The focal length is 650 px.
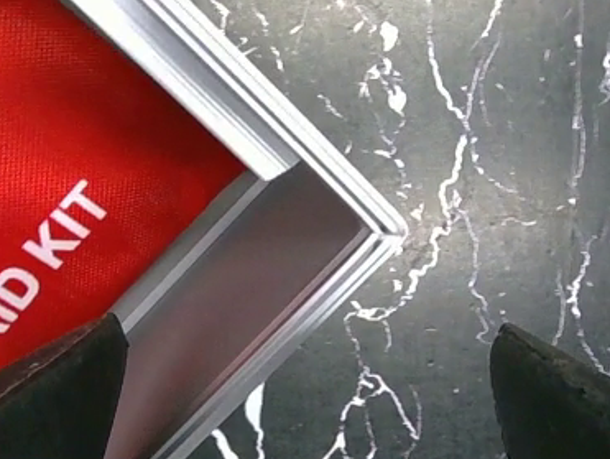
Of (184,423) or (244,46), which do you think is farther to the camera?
(244,46)

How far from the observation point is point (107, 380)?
13.4 cm

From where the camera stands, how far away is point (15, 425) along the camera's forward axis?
0.09 metres

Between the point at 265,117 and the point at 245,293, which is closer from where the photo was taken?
the point at 265,117

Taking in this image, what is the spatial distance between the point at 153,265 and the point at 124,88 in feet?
0.19

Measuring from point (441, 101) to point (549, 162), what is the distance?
0.05 meters

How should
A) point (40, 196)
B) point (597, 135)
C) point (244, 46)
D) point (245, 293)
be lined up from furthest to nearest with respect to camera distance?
point (597, 135) > point (244, 46) > point (40, 196) > point (245, 293)

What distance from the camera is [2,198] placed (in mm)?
193

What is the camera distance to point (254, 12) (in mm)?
215

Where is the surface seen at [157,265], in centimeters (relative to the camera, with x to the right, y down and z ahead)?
(-4.8, 1.2, 21.0)

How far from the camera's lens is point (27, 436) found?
9.7 cm

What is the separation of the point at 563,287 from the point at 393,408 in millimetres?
84

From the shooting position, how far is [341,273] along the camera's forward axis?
0.12 meters

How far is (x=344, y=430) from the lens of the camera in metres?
0.26

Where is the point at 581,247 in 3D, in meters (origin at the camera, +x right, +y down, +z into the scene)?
(0.109, 0.007, 0.252)

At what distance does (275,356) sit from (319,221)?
3.1 cm

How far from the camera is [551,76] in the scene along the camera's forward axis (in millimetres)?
232
